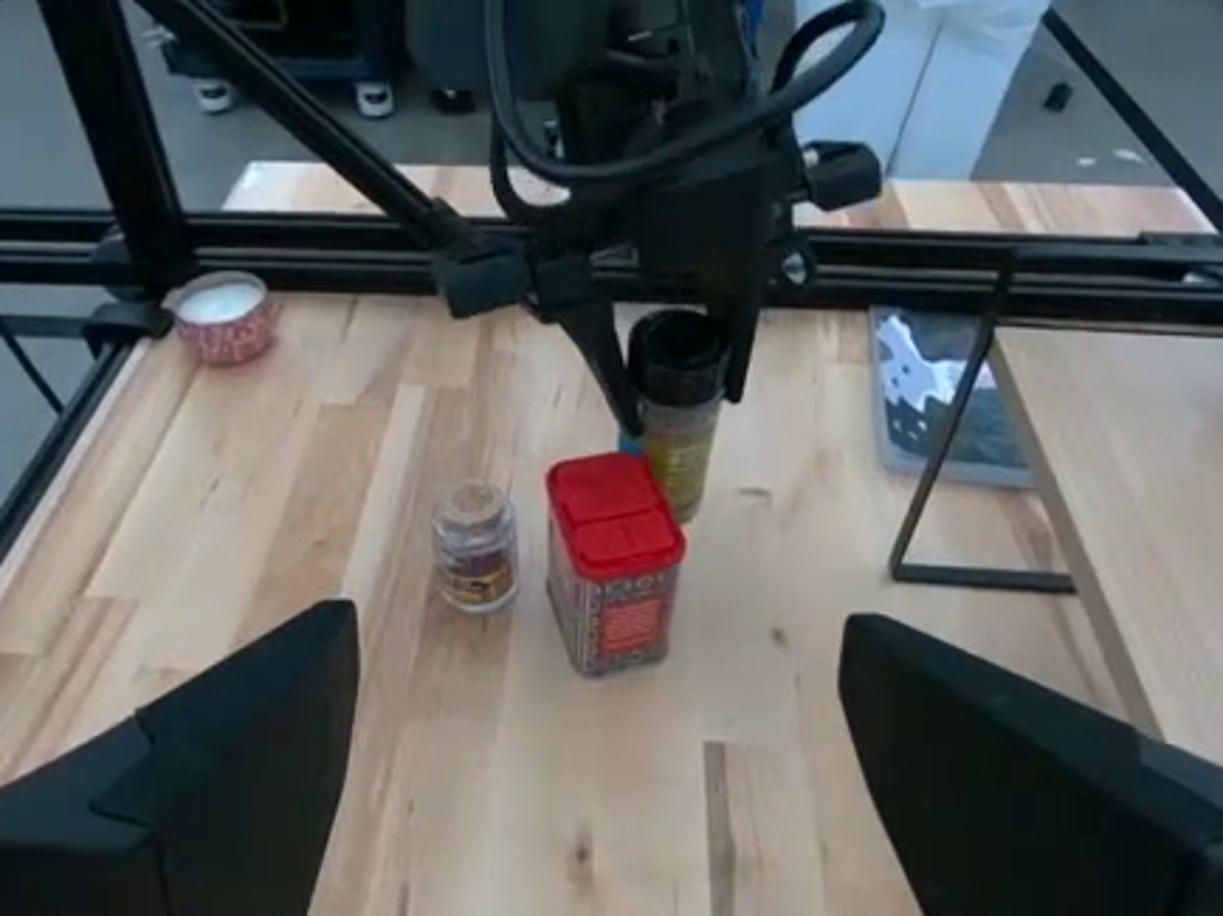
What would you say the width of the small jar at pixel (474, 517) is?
About 4 cm.

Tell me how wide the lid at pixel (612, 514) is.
About 5 cm.

